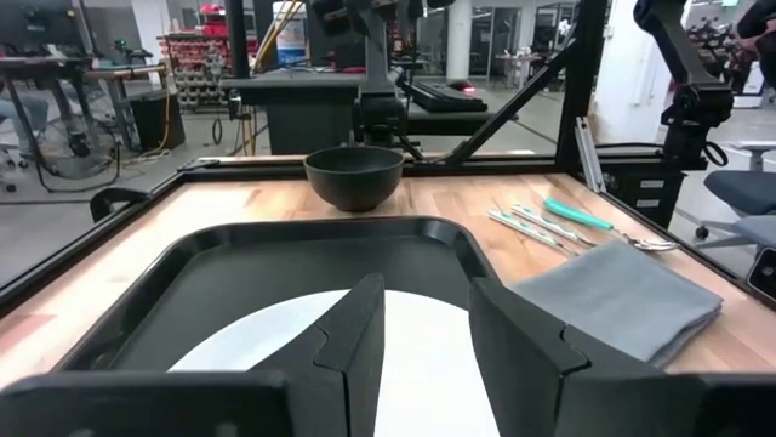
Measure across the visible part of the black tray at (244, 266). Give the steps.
Physical size ≈ 37.3 cm
Edges: (103, 315), (474, 240)
Size in pixels = √((474 − 103)² + (315 − 240)²) = 379 px
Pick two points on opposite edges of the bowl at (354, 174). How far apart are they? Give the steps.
Physical size ≈ 13.0 cm
Edges: (308, 179), (399, 179)
Size in pixels = 399 − 308 = 91 px
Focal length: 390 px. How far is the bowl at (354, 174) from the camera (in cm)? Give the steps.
Depth = focal length × physical size ÷ size in pixels = 390 × 13.0 ÷ 91 = 55.7 cm
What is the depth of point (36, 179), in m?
3.304
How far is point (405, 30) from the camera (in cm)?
51.5
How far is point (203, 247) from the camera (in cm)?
49.9
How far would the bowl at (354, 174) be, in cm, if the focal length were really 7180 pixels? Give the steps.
Depth = focal length × physical size ÷ size in pixels = 7180 × 13.0 ÷ 91 = 1025.7 cm
